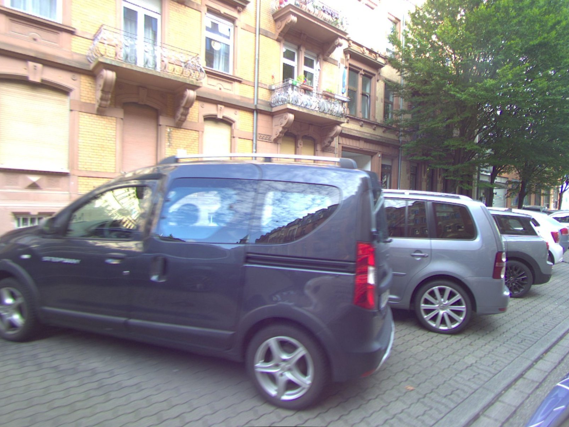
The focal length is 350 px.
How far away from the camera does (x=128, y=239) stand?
3.00 m

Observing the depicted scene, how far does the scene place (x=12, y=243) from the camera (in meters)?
3.40

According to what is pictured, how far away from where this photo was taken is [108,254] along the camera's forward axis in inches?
118

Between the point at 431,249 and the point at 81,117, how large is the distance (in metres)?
9.83

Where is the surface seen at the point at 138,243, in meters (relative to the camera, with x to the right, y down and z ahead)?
(-1.20, 0.24, 2.91)

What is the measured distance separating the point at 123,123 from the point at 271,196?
9737mm

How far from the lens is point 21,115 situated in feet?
30.1

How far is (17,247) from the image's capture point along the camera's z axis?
11.1ft

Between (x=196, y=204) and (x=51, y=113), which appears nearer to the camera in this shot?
(x=196, y=204)

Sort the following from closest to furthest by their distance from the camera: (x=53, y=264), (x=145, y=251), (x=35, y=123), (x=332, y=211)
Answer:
(x=332, y=211)
(x=145, y=251)
(x=53, y=264)
(x=35, y=123)

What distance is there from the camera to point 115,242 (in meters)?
3.01

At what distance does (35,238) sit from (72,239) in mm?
434

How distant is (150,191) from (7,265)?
1.61 meters

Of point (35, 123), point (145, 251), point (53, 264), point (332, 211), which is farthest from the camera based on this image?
point (35, 123)

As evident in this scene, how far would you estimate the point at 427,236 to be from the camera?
167 inches

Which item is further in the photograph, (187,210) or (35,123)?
(35,123)

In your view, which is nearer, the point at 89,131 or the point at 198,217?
the point at 198,217

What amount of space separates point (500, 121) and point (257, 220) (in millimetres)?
16204

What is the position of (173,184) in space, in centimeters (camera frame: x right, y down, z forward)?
(-91, -23, 290)

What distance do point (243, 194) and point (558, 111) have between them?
1704cm

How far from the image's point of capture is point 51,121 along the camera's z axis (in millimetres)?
9565

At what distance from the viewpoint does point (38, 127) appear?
9.39 meters

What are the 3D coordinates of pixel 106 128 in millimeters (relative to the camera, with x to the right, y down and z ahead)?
(-5193, -2383, 10271)
